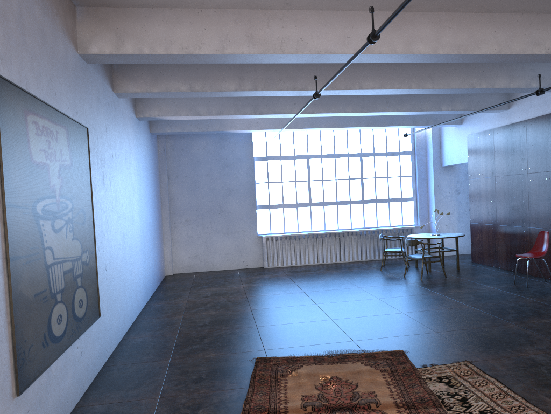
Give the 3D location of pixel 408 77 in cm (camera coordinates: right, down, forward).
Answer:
(182, -225, 768)

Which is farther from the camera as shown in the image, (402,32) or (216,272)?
(216,272)

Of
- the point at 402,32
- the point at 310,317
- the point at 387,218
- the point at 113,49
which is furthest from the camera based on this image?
the point at 387,218

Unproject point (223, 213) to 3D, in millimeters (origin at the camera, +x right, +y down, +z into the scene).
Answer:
(-1931, -113, 12737)

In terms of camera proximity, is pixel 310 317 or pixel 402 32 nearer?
pixel 402 32

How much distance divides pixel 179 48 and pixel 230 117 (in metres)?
4.13

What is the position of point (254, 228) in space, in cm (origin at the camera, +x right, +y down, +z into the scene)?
(-112, 31, 1289)

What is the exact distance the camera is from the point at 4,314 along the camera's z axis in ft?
9.97

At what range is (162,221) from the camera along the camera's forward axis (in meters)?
12.2

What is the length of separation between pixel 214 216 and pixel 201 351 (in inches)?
283

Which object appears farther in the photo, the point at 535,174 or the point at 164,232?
the point at 164,232

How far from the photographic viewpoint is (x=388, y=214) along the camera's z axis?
537 inches

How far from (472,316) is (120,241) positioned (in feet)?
16.8

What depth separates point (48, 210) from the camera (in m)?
3.92

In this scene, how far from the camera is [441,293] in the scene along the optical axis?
8.42 metres

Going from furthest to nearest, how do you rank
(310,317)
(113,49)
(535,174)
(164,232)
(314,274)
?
(164,232) > (314,274) > (535,174) > (310,317) > (113,49)

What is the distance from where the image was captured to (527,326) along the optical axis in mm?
6148

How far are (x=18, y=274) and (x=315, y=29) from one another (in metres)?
4.06

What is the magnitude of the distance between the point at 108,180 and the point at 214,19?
2498mm

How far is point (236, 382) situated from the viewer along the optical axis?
474 centimetres

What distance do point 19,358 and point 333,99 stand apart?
24.9 ft

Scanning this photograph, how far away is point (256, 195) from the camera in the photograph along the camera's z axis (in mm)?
12989

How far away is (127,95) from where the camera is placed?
23.5 feet
